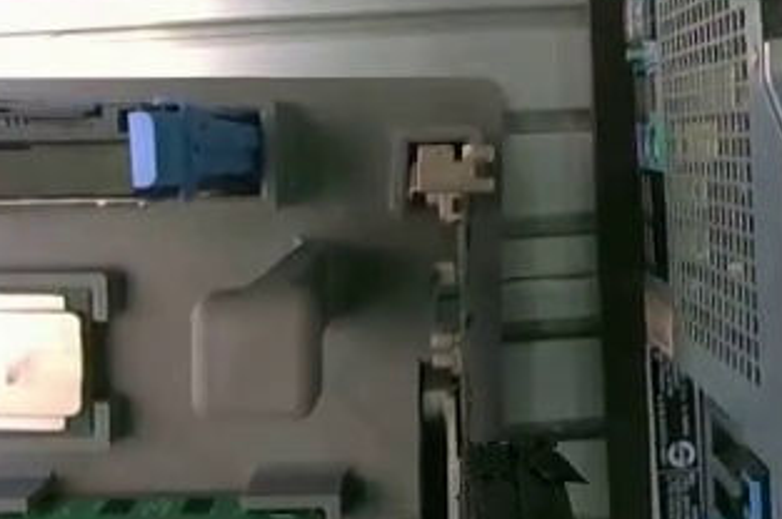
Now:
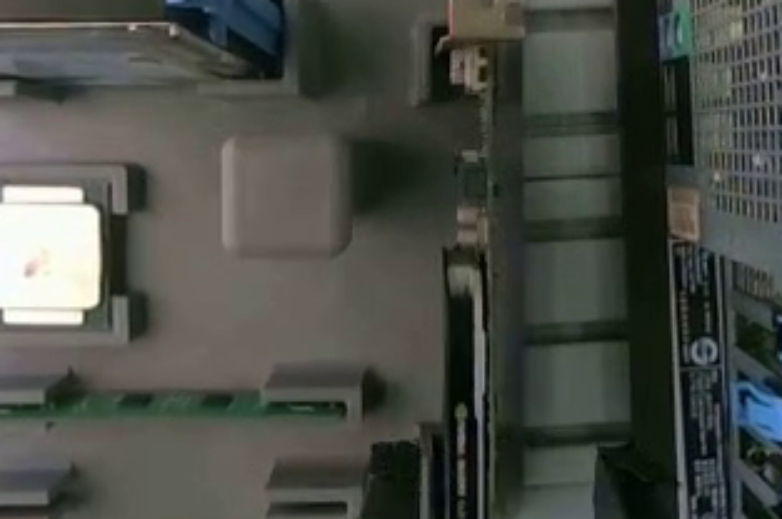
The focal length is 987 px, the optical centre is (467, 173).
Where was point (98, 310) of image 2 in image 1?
[80, 416]
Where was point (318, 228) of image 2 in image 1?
[285, 389]
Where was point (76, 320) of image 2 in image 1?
[57, 426]
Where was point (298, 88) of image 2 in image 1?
[276, 202]
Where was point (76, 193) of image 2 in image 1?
[57, 301]
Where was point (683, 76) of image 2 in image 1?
[658, 190]
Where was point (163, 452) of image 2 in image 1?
out of view
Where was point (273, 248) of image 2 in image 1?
[242, 412]
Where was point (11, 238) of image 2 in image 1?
out of view
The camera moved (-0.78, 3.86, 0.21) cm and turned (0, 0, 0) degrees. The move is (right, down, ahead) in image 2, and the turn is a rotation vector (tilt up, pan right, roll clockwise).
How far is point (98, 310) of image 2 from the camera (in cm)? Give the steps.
In image 1: (80, 416)
Lens distortion: small
With the camera's turn undone = (80, 416) rotated by (0, 0, 0) degrees = (80, 416)
Disparity in y = 416 - 310 = 106 px
Pixels from centre = 416 - 173 = 243 px
Depth = (focal length * move down - pixels from centre * move ahead) / disparity = (987 * 3.86 - 243 * 0.21) / 106 = (3809.82 - 51.03) / 106 = 3758.79 / 106 = 35.5 cm
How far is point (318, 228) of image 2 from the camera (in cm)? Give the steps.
In image 1: (285, 389)
Lens distortion: small
With the camera's turn undone = (285, 389) rotated by (0, 0, 0) degrees = (285, 389)
Disparity in y = 389 - 228 = 161 px
Pixels from centre = 389 - 173 = 216 px
Depth = (focal length * move down - pixels from centre * move ahead) / disparity = (987 * 3.86 - 216 * 0.21) / 161 = (3809.82 - 45.36) / 161 = 3764.46 / 161 = 23.4 cm
